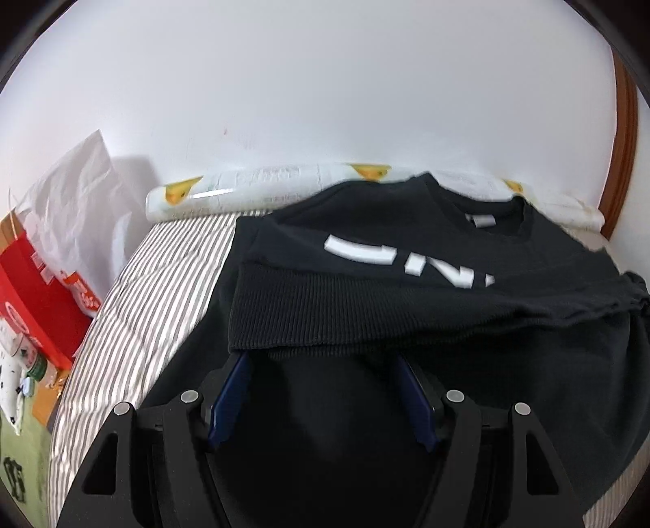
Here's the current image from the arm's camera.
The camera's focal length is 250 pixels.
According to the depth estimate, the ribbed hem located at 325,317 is 11.5 centimetres from the camera.
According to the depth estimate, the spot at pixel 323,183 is 27.2 centimetres from the camera.
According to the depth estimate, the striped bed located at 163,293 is 19.8 centimetres from the camera.
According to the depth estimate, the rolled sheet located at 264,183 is 27.2 centimetres from the camera.
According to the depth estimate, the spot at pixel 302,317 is 11.6 centimetres from the camera.
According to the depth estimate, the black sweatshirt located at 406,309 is 11.3 centimetres from the camera.
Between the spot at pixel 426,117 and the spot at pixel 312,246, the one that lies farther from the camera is the spot at pixel 426,117.
